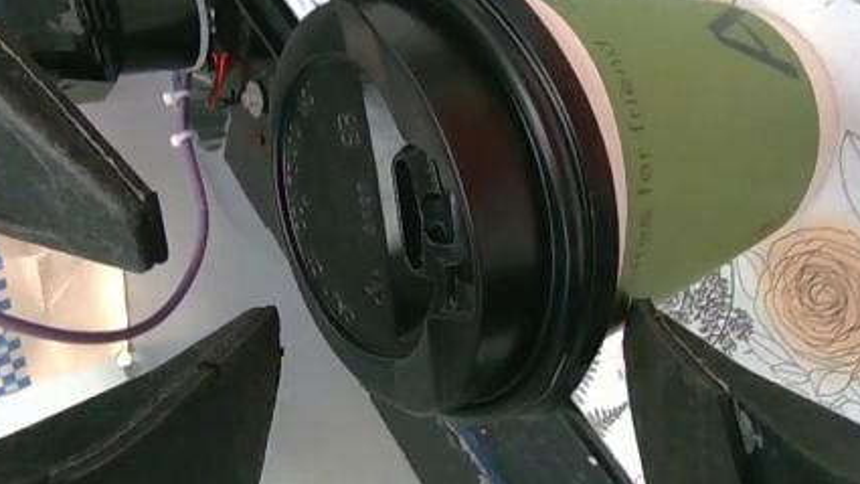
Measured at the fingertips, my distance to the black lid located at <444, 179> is 3.7 centimetres.
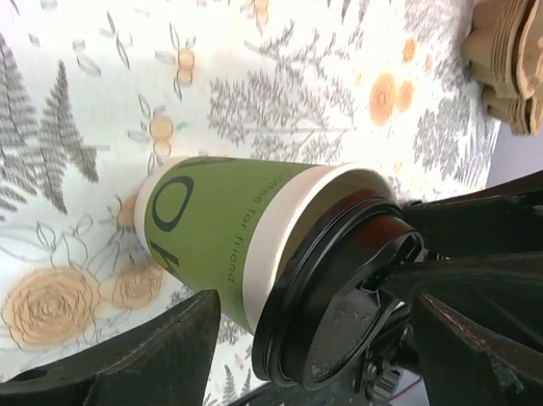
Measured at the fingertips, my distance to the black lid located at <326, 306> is 1.3 centimetres.
